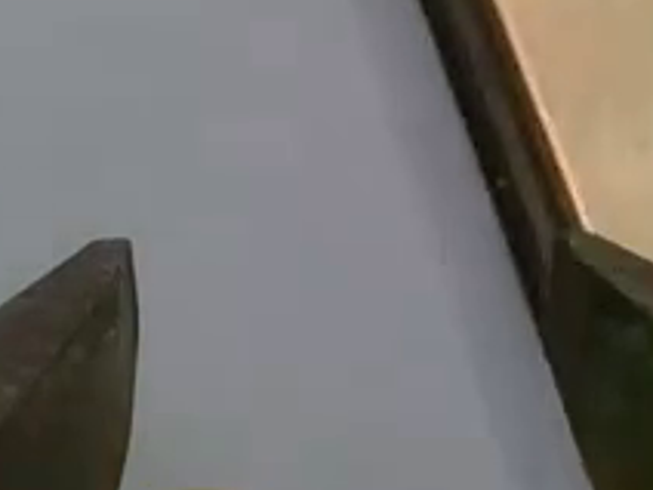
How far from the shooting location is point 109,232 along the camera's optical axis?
1.031 feet

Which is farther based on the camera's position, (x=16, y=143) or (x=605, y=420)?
(x=16, y=143)

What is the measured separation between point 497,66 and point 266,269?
0.117 m

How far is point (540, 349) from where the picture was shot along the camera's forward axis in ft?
1.142

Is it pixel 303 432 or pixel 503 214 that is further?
pixel 503 214

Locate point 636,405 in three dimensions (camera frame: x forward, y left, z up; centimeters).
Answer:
(9.2, -2.7, -1.4)

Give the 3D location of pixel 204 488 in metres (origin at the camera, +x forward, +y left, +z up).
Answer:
(0.298, 0.036, -0.069)

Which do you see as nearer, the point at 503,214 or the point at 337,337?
the point at 337,337

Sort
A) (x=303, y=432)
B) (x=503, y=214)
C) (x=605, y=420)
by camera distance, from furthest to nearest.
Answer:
(x=503, y=214), (x=303, y=432), (x=605, y=420)

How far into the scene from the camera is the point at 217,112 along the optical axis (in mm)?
341

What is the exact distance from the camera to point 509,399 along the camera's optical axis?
0.339 metres

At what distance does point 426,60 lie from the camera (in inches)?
14.82

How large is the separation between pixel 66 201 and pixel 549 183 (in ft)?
0.538

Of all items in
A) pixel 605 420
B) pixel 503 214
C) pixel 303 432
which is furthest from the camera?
pixel 503 214

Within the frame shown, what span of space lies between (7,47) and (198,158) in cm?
7.4

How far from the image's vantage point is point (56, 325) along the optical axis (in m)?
0.082

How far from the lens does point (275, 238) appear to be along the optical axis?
331 mm

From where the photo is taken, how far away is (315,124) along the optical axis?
35.1 cm

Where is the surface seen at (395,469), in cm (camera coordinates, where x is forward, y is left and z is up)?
(31.8, -2.0, -6.7)

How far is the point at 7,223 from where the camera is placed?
305mm

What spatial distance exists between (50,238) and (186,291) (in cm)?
4.5

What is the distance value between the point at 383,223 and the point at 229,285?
5.9 cm

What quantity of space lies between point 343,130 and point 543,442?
12.1 centimetres
